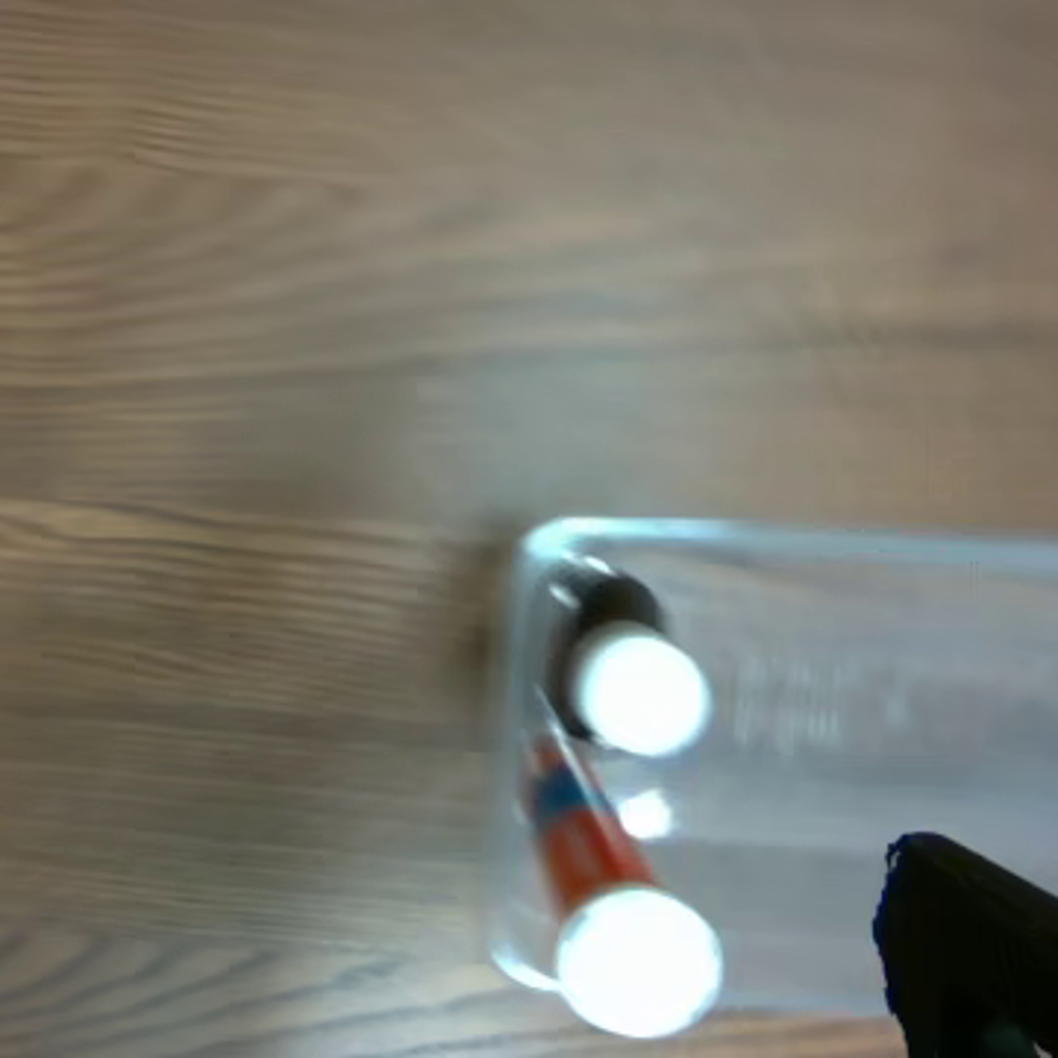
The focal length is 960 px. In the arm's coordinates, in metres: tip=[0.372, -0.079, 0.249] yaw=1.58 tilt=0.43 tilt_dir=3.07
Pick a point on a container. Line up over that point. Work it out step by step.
Container: at (889, 545)
Where the gripper would land: (392, 604)
Offset right in the picture ~ 0.185 m
Offset up in the picture ~ 0.023 m
Picture right, in the arm's axes = (cos(yaw), sin(yaw)) = (cos(1.58), sin(1.58)) = (-0.009, 1.000)
Picture up, in the arm's axes = (-sin(yaw), cos(yaw)) = (-1.000, -0.009)
Move = offset right * picture right + offset up * picture up = 0.185 * (-0.009, 1.000) + 0.023 * (-1.000, -0.009) = (-0.025, 0.185) m
Target = tip + move = (0.372, -0.079) + (-0.025, 0.185) = (0.347, 0.106) m
Length of the move = sqrt((-0.025)**2 + 0.185**2) = 0.187 m
Already lined up (within 0.02 m)? 0.187 >= 0.02, so no
